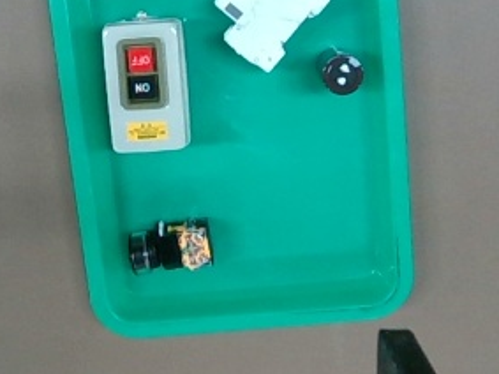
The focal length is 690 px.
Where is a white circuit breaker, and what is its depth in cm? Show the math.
Pixel: (143, 48)
Opposite edges: (140, 16), (152, 150)
Span in pixels = sqrt((152 - 140)^2 + (150 - 16)^2) = 135 px
True span: about 10.0 cm
Depth = focal length * true span / span in pixels = 690 * 10.0 / 135 = 51.1 cm
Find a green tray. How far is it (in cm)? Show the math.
Pixel: (293, 168)
Opposite edges: (69, 139), (402, 105)
Span in pixels = sqrt((402 - 69)^2 + (139 - 105)^2) = 335 px
True span: about 26.1 cm
Depth = focal length * true span / span in pixels = 690 * 26.1 / 335 = 53.8 cm
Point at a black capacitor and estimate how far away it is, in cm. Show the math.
Pixel: (341, 71)
Opposite edges: (320, 72), (364, 72)
Span in pixels = 364 - 320 = 44 px
True span: about 3.2 cm
Depth = focal length * true span / span in pixels = 690 * 3.2 / 44 = 50.2 cm
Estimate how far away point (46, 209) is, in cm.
57.9
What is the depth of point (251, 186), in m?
0.569
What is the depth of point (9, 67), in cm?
56.1
